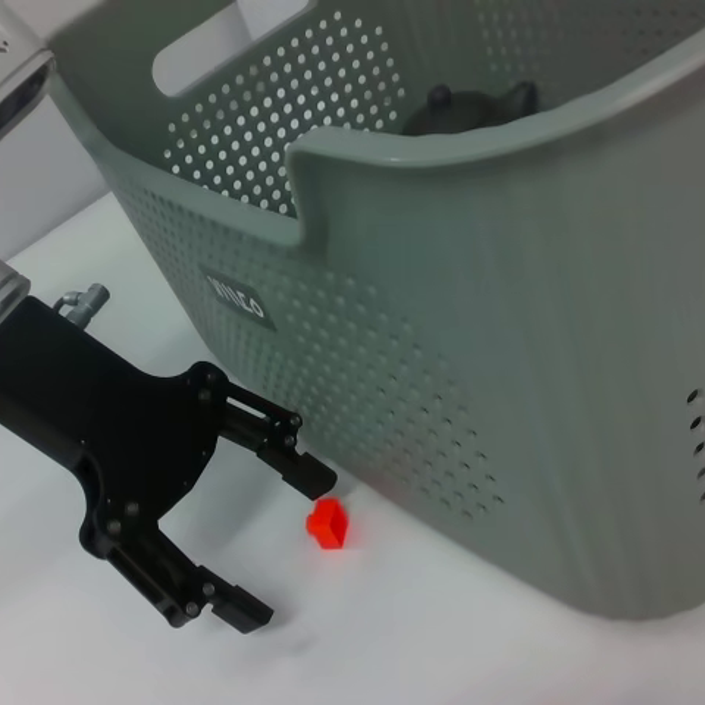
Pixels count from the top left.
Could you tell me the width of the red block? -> 1.9 cm
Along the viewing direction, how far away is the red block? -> 37.2 cm
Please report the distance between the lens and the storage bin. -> 21.9 cm
